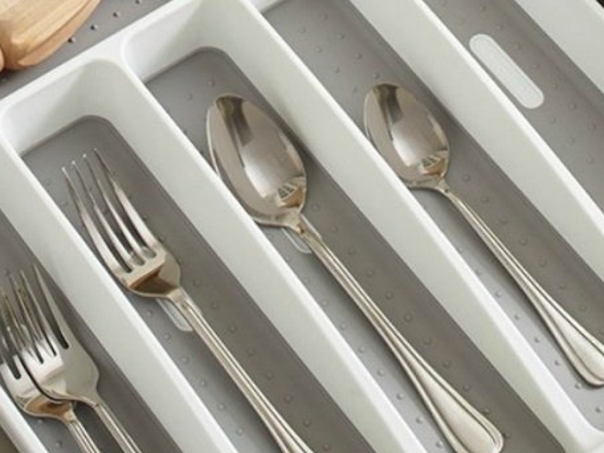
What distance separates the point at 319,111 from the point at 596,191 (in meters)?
0.15

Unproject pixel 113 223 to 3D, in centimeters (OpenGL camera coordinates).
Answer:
(-9, 0, -85)

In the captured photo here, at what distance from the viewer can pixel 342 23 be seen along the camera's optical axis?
938 mm

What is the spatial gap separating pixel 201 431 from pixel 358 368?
0.08m

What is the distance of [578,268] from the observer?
87cm

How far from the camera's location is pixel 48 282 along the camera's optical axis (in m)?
0.84

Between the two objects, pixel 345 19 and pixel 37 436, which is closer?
pixel 37 436

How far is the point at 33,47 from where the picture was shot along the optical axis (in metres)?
0.87

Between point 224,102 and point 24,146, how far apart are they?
10 cm

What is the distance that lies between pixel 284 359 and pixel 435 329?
0.25ft

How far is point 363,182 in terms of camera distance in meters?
0.86

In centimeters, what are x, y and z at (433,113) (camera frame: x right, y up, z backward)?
(7, 6, -91)

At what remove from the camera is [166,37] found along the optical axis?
2.95 ft

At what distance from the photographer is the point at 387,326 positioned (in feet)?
2.74

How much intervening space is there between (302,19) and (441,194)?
13cm

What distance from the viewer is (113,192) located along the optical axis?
34.0 inches

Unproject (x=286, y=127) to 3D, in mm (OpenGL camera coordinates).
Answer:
(-8, 51, -898)

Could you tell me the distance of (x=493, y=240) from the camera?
0.86m

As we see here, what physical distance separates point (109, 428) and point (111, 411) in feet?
0.05
